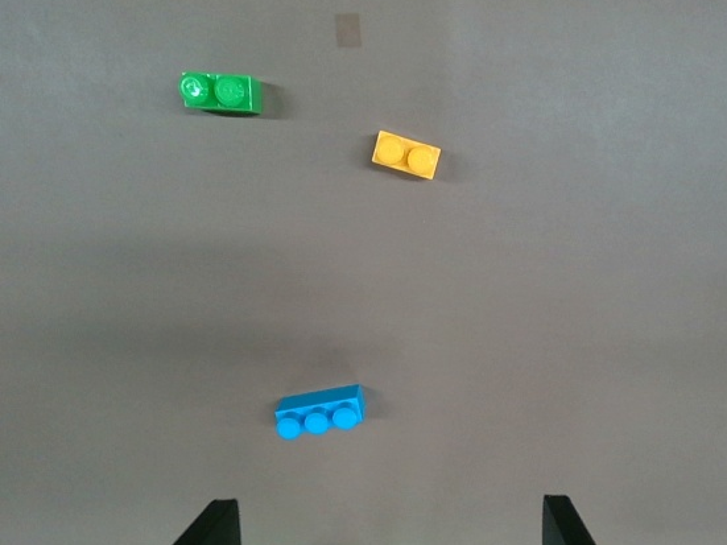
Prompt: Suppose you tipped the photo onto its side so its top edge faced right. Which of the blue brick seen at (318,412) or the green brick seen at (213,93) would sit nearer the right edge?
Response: the green brick

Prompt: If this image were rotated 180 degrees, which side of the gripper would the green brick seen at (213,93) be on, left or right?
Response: right

